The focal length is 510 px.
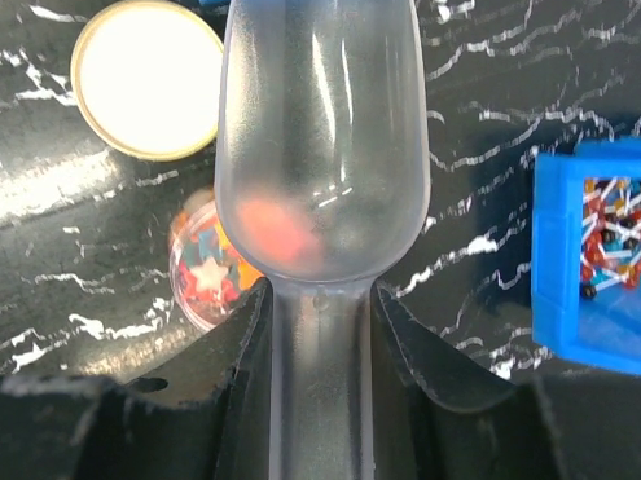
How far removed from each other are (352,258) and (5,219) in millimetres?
238

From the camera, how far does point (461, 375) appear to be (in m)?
0.08

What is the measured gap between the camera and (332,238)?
0.13 m

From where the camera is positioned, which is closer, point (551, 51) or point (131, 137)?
point (131, 137)

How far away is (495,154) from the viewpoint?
1.250 feet

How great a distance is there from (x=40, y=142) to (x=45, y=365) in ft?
0.44

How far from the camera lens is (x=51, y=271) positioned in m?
0.30

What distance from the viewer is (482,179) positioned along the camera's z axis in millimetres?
383

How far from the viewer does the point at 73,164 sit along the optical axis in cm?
28.7

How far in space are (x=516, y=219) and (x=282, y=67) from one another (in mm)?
316

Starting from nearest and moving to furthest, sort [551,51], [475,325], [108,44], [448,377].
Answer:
[448,377]
[108,44]
[551,51]
[475,325]

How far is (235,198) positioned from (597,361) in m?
0.34

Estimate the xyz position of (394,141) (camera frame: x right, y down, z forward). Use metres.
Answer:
(0.020, -0.027, 0.138)

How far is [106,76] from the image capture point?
277 millimetres

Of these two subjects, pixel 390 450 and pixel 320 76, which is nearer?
pixel 390 450

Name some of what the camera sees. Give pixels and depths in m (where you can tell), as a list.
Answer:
- clear plastic scoop [321,102]
- jar [201,272]: 0.297 m

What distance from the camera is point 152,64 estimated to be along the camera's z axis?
0.929 ft

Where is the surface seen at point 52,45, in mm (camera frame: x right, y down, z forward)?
(-143, -104, 268)
